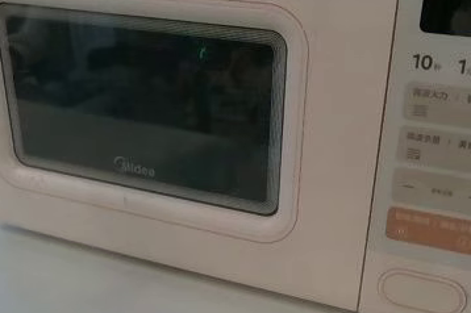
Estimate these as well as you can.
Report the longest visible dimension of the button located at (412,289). about 0.056 m
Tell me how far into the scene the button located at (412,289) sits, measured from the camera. about 0.341 m
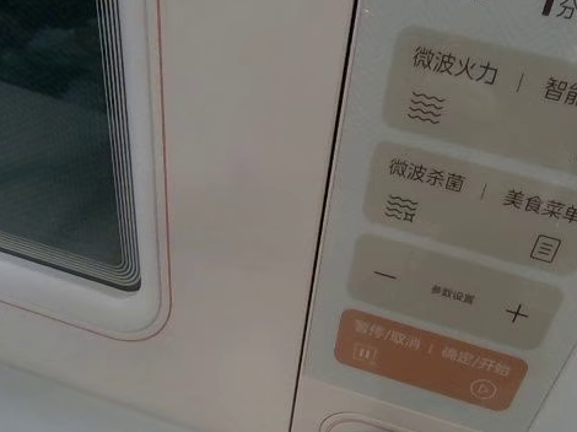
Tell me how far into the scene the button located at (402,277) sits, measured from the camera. about 0.138 m
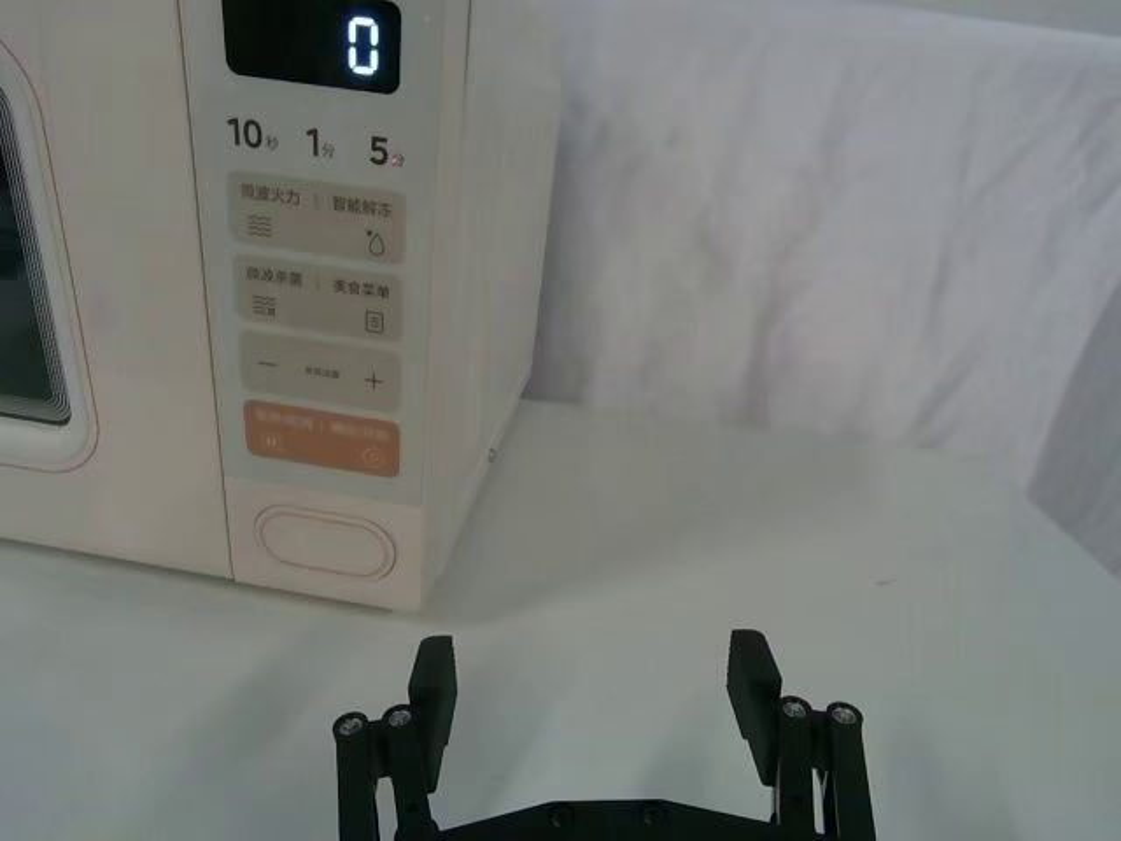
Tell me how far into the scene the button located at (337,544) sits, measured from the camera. about 0.270 m
